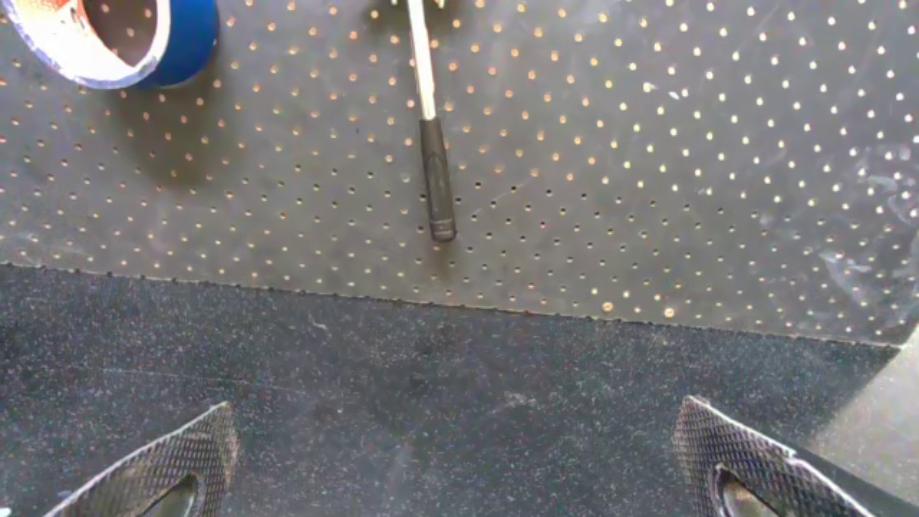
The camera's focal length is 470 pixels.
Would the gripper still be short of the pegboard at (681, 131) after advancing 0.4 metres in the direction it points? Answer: nope
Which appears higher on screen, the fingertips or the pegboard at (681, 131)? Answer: the pegboard at (681, 131)
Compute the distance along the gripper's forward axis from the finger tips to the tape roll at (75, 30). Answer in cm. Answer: approximately 23.0 centimetres
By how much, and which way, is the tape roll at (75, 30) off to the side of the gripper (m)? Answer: left 0.230 metres
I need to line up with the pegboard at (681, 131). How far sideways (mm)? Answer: right 145 millimetres
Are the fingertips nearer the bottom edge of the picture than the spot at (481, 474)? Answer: nope
